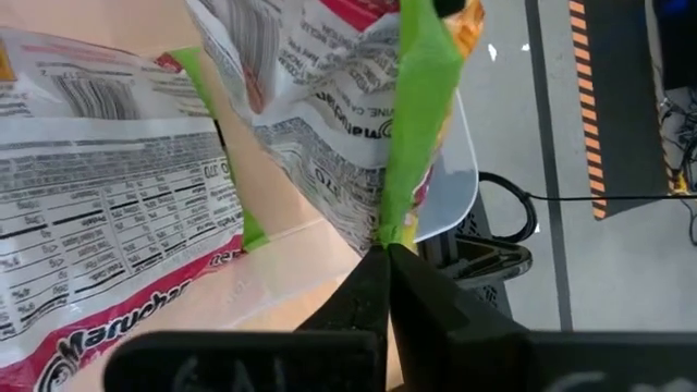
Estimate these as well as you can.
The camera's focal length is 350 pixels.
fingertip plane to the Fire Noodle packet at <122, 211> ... 1.7 centimeters
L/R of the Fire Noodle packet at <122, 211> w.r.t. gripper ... left
